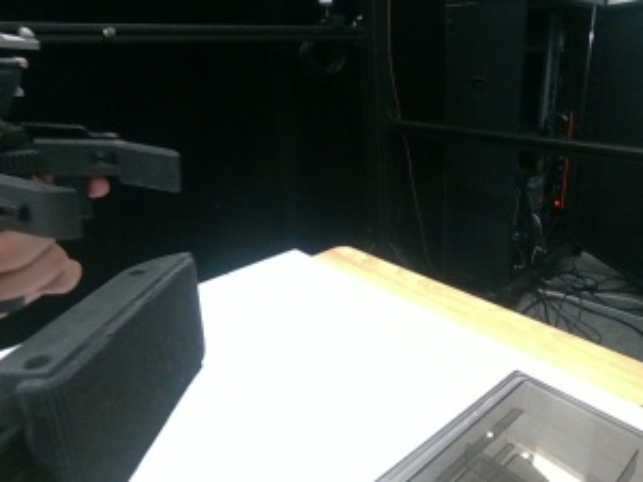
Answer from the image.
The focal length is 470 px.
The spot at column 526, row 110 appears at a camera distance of 187.0cm.
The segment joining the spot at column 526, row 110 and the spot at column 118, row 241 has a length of 161.1cm.
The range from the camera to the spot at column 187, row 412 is 44.7cm.
